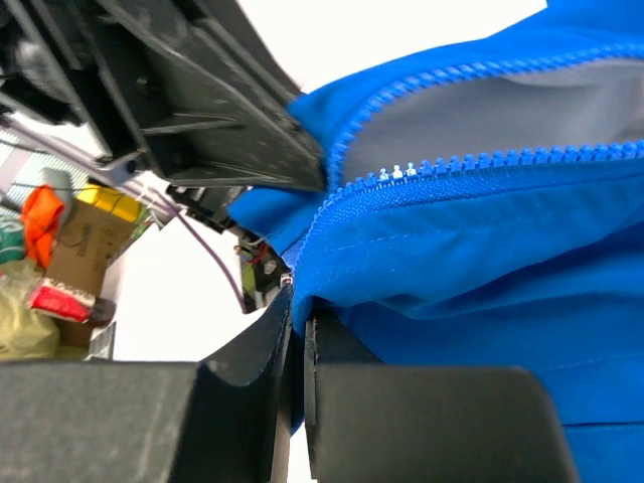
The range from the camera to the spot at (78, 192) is 112.6 centimeters.
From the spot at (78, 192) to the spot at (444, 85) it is 126.2 centimeters.
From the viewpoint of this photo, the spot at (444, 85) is 10.5 centimeters away.
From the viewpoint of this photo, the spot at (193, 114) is 15.1 centimeters away.
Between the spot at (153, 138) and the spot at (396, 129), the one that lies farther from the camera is the spot at (153, 138).
